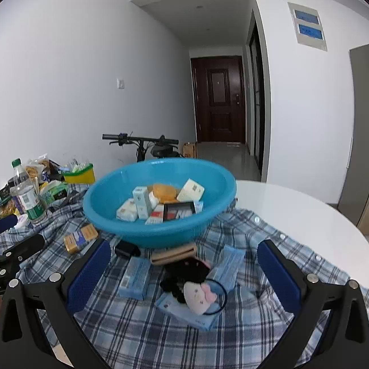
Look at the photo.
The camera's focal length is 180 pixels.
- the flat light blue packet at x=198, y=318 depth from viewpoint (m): 0.18
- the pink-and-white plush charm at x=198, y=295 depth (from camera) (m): 0.18
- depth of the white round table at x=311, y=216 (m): 0.37
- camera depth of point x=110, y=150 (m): 1.27
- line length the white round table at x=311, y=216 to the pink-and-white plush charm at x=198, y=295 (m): 0.38
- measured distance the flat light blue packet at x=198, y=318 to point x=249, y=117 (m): 3.69
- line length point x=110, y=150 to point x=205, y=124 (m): 3.30
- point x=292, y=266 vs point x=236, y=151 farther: point x=236, y=151
